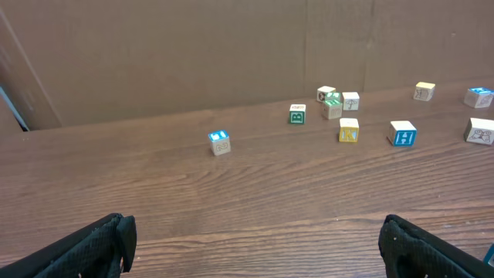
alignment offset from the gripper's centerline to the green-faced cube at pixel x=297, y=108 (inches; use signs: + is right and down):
[3.9, 3.7]
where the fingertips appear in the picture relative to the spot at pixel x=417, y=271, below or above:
above
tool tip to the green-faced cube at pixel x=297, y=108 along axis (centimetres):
41.0
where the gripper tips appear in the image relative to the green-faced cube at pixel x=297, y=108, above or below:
below
